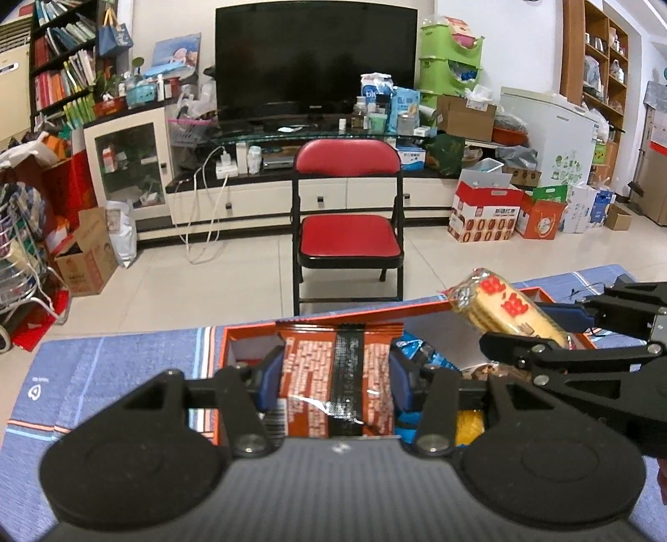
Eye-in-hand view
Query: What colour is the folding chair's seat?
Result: Red
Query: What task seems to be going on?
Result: Picking up or sorting snack packets
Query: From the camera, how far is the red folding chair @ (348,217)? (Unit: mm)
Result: I'd estimate 941 mm.
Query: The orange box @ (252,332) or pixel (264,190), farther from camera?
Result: I think pixel (264,190).
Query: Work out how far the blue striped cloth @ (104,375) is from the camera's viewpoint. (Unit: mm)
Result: 263 mm, roughly.
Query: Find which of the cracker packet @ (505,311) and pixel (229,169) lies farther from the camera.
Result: Pixel (229,169) is further away.
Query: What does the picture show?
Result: A gripper holds a wrapped snack over a box of packets on a blue cloth, with a folding chair and a television in a cluttered room behind.
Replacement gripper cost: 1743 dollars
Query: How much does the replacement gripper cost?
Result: The replacement gripper costs 1743 dollars.
